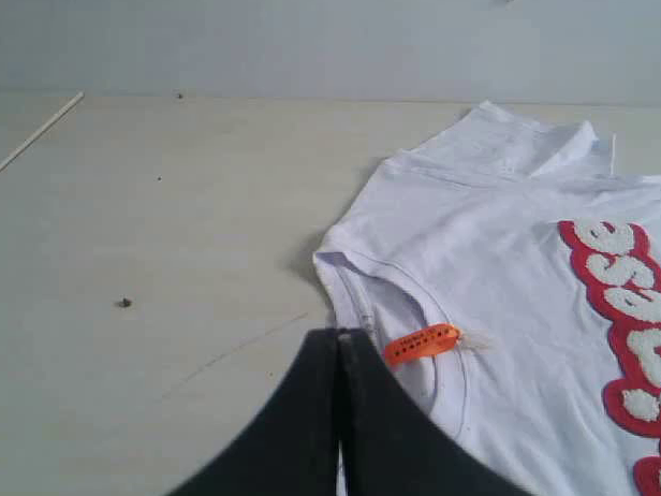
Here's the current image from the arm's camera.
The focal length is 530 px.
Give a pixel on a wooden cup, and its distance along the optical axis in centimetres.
I can't see the wooden cup here.

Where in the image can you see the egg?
I don't see an egg.

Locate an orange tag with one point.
column 422, row 344

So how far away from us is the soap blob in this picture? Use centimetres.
This image doesn't seem to have a soap blob in it.

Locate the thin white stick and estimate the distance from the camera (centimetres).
column 39, row 132, 58.5 centimeters

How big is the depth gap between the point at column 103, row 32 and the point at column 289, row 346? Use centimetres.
27.0 centimeters

